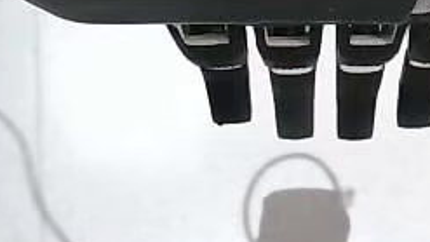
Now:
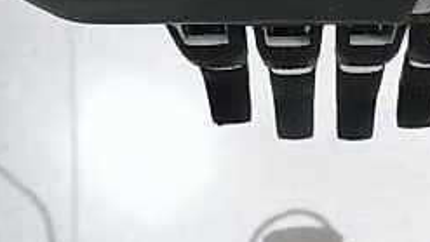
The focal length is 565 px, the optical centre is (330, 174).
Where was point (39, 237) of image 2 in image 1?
[5, 151]
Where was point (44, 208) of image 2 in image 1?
[10, 122]
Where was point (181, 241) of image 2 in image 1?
[148, 158]
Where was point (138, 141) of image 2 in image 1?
[103, 57]
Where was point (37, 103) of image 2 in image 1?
[0, 15]
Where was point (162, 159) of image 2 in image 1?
[128, 75]
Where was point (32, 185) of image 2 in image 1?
out of view
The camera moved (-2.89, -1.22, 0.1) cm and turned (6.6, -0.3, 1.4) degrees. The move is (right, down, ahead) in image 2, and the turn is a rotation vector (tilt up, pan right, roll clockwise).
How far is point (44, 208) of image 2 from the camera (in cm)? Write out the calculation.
In image 1: (10, 122)
Lens distortion: small
Without the rotation = (10, 122) rotated by (-6.6, 0.3, -1.4) degrees = (15, 195)
Disparity in x = 15 - 44 = -29 px
Pixels from centre = 15 - 330 = -315 px
Depth = (focal length * move right - pixels from centre * move ahead) / disparity = (565 * (-2.89) - (-315) * 0.1) / (-29) = (-1632.85 - (-31.5)) / (-29) = -1601.35 / (-29) = 55.2 cm
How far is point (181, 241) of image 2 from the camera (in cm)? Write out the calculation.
In image 1: (148, 158)
Lens distortion: small
Without the rotation = (148, 158) rotated by (-6.6, 0.3, -1.4) degrees = (151, 228)
Disparity in x = 151 - 181 = -30 px
Pixels from centre = 151 - 330 = -179 px
Depth = (focal length * move right - pixels from centre * move ahead) / disparity = (565 * (-2.89) - (-179) * 0.1) / (-30) = (-1632.85 - (-17.9)) / (-30) = -1614.95 / (-30) = 53.8 cm
